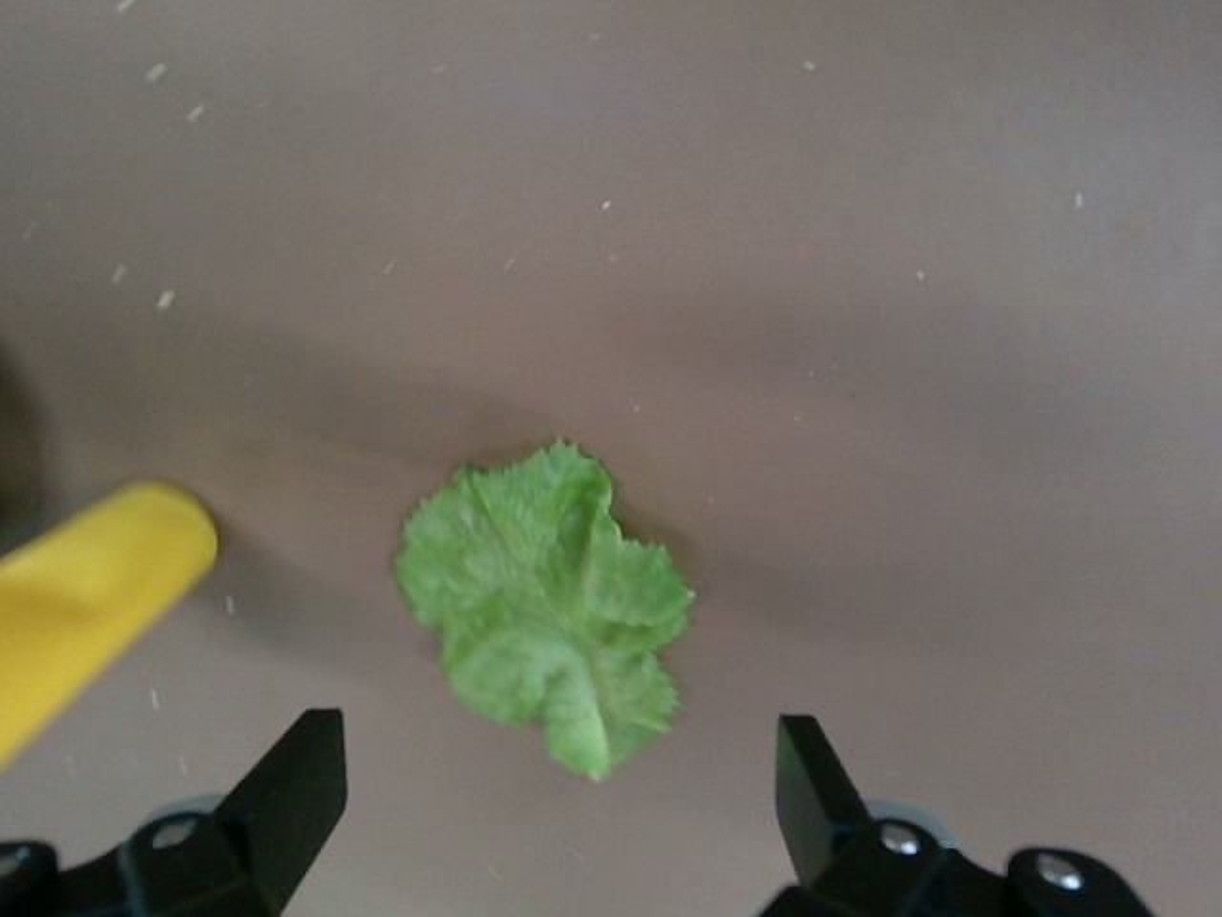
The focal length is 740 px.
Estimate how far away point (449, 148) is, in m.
0.250
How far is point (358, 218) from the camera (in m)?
0.260
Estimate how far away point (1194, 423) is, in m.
0.278
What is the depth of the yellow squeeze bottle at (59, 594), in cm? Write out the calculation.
Real size ≈ 4.8 cm
Edge pixels: (17, 550), (118, 655)
Size in the image = √((118 - 17)² + (655 - 550)²) = 146 px
Depth = focal length · real size / size in the image = 740 · 4.8 / 146 = 24.3 cm
